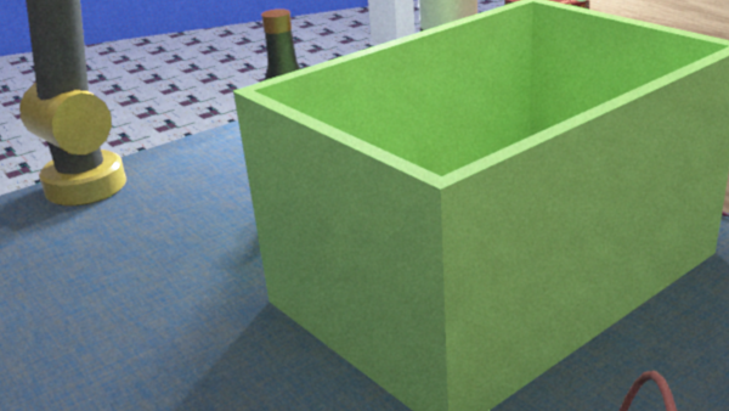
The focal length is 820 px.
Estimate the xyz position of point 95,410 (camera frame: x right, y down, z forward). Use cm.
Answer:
(-22.6, 17.2, 69.4)

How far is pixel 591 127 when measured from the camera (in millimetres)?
606

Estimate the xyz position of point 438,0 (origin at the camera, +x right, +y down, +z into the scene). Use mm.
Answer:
(92, -256, 1028)

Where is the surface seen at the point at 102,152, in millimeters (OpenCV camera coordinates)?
(-336, -67, 1079)

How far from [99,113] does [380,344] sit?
0.526 meters

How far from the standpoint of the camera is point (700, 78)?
2.243 feet

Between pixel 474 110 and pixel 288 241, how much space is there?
0.281 m

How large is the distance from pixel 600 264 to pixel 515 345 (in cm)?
11.0

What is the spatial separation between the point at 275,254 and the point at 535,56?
0.379 metres

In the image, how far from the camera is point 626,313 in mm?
745

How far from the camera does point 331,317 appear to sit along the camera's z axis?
71.8cm

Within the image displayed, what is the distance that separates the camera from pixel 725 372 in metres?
0.666

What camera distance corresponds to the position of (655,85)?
2.138 ft

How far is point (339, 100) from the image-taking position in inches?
30.26

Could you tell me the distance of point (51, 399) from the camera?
0.712 m

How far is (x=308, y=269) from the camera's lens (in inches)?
28.30

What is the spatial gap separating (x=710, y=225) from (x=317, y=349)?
0.406 meters
